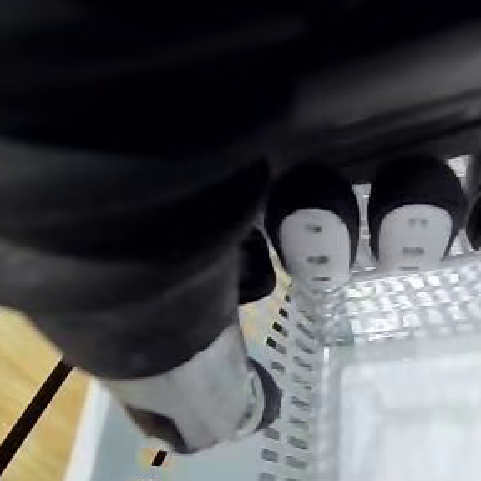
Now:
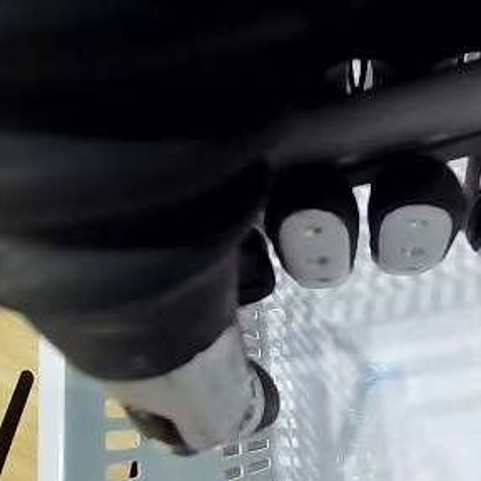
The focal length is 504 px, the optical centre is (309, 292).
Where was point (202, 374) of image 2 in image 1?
on the gripper
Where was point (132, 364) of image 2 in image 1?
on the gripper
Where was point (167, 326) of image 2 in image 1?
on the gripper
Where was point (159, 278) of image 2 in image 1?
on the gripper
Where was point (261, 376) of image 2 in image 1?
on the gripper
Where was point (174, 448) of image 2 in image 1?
on the gripper
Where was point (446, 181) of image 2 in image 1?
on the gripper
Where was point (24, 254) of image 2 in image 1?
on the gripper
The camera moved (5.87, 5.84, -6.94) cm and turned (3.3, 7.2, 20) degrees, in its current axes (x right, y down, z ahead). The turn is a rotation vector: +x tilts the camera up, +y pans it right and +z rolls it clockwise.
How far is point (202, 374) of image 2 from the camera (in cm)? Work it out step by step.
Same point in image 1: it moves with the camera, so can't triangulate
Depth ≈ 7.3 cm
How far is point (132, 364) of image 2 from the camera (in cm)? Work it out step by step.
Same point in image 1: it moves with the camera, so can't triangulate
Depth ≈ 6.7 cm
